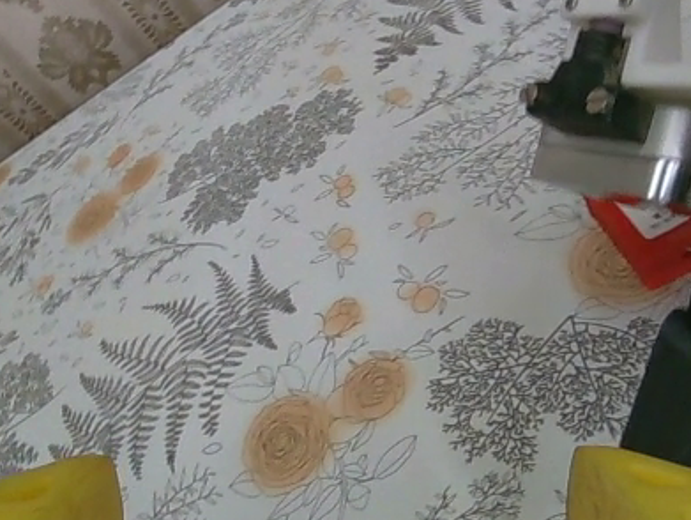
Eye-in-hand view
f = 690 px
Determine the distance from the point at (589, 474) to the point at (631, 137).
Options: 32 cm | 17 cm | 9 cm
-> 9 cm
Compute the depth of the point at (631, 137) in camera coordinates.
Options: 15 cm | 31 cm | 66 cm | 137 cm
-> 15 cm
Estimate the distance from the camera to the point at (651, 335).
Options: 24 cm | 16 cm
-> 24 cm
how far past the point at (589, 474) is the point at (186, 181), depth-wise
Options: 33 cm | 16 cm
-> 33 cm
Has the point at (163, 128) got more than 24 cm of space between it and the camera?
Options: Yes | No
-> Yes
Which has more distance from the camera: the point at (679, 255) or the point at (36, 50)?
Options: the point at (36, 50) | the point at (679, 255)
-> the point at (36, 50)
